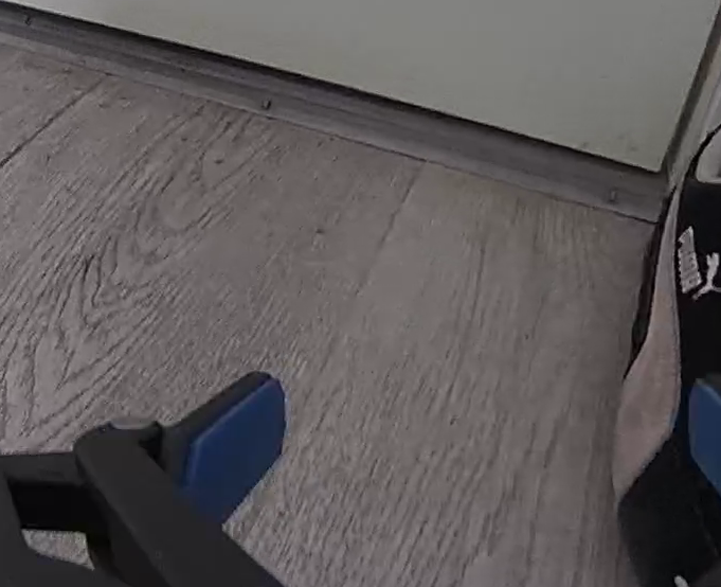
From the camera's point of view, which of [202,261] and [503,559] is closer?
[503,559]

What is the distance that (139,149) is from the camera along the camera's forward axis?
360mm

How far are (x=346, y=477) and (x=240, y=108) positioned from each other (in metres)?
0.215

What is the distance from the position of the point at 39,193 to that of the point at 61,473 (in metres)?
0.264

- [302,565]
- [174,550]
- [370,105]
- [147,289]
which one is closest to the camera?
[174,550]

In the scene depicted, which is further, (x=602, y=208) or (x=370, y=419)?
(x=602, y=208)

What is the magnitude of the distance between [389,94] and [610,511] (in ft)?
0.758

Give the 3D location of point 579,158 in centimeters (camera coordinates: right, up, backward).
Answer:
(10.9, 6.7, -38.0)

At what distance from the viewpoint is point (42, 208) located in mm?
322

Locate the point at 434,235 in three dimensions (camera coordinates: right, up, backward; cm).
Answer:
(3.2, 2.5, -34.2)

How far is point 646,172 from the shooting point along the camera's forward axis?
0.376 metres

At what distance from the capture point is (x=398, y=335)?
0.297 meters

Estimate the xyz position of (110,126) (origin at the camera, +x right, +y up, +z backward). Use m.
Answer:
(-0.125, 0.078, -0.371)

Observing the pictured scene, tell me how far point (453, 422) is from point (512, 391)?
0.088ft

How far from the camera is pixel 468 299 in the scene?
315 millimetres

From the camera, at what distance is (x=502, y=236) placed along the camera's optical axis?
345 mm

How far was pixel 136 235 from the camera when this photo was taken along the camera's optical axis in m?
0.319

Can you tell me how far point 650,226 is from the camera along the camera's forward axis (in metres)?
0.360

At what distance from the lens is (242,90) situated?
0.403 meters

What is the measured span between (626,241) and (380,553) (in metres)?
0.197

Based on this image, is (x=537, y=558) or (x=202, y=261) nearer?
(x=537, y=558)

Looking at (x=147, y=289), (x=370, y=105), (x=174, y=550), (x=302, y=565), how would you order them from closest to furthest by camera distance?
(x=174, y=550) → (x=302, y=565) → (x=147, y=289) → (x=370, y=105)

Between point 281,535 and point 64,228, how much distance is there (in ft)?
0.534
